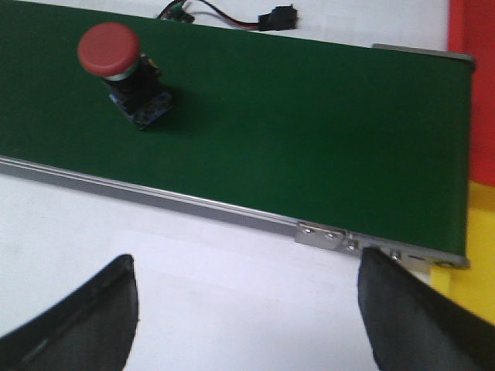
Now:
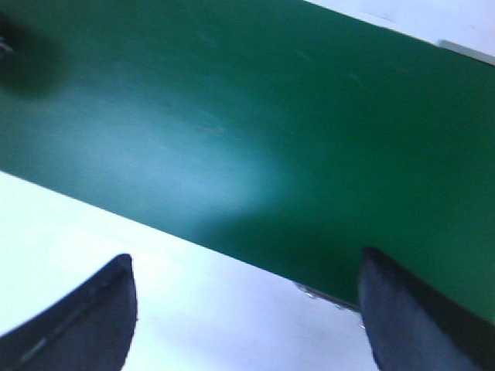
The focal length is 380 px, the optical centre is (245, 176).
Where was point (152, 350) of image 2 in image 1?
[193, 317]
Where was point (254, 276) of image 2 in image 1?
[269, 248]
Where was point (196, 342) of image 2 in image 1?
[228, 307]
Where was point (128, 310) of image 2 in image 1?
on the gripper
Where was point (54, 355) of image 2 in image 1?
on the gripper
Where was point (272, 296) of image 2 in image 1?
[286, 262]
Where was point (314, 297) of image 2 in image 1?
[320, 259]
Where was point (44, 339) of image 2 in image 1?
on the gripper
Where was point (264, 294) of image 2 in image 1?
[279, 261]
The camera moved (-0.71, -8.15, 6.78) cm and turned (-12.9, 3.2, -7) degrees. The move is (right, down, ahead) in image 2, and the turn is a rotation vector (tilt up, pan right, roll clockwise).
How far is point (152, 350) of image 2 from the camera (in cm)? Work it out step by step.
Same point in image 1: (193, 317)
Lens distortion: small
With the camera's turn undone = (193, 317) rotated by (12.9, -3.2, 7) degrees = (163, 219)
Parallax in y = 219 - 350 = -131 px
Pixels from centre = 219 - 176 = 43 px
Depth = (focal length * move down - pixels from centre * move ahead) / parallax = (380 * (-8.15) - 43 * 6.78) / (-131) = (-3097 - 291.54) / (-131) = -3388.54 / (-131) = 25.9 cm
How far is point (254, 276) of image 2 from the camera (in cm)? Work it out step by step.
Same point in image 1: (269, 248)
Lens distortion: small
With the camera's turn undone = (269, 248) rotated by (12.9, -3.2, 7) degrees = (244, 163)
Parallax in y = 163 - 276 = -113 px
Pixels from centre = 163 - 176 = -13 px
Depth = (focal length * move down - pixels from centre * move ahead) / parallax = (380 * (-8.15) - (-13) * 6.78) / (-113) = (-3097 - (-88.14)) / (-113) = -3008.86 / (-113) = 26.6 cm
